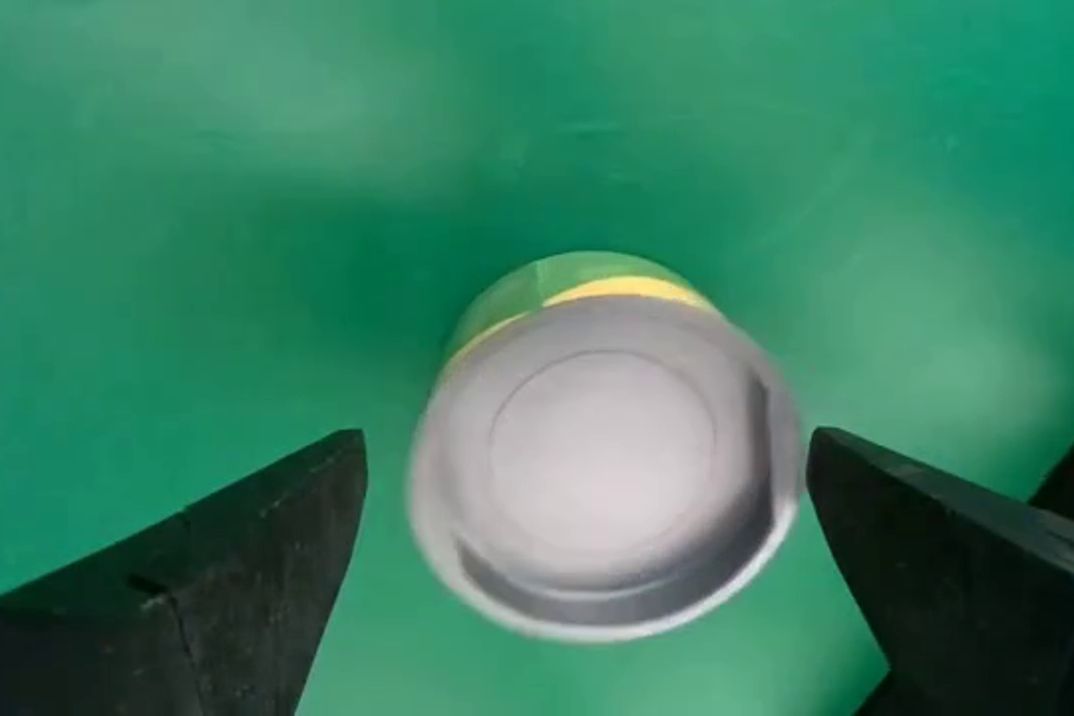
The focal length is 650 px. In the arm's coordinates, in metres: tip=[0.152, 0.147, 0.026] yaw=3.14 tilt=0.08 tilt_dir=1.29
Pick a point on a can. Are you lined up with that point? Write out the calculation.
Can: at (605, 476)
Spot straight below the gripper: (605, 458)
Offset right in the image ≈ 0.000 m
Offset up in the image ≈ -0.004 m
Image right, in the arm's axes = (cos(yaw), sin(yaw)) = (cos(3.14), sin(3.14)) = (-1.000, 0.002)
Image up, in the arm's axes = (-sin(yaw), cos(yaw)) = (-0.002, -1.000)
Move = offset right * image right + offset up * image up = 0.000 * (-1.000, 0.002) + (-0.004) * (-0.002, -1.000) = (0.000, 0.004) m
New position = tip + move = (0.152, 0.147) + (0.000, 0.004) = (0.152, 0.151) m
Distance to move = sqrt(0.000^2 + 0.004^2) = 0.004 m
Lined up (within 0.02 m)? 0.004 < 0.02, so yes
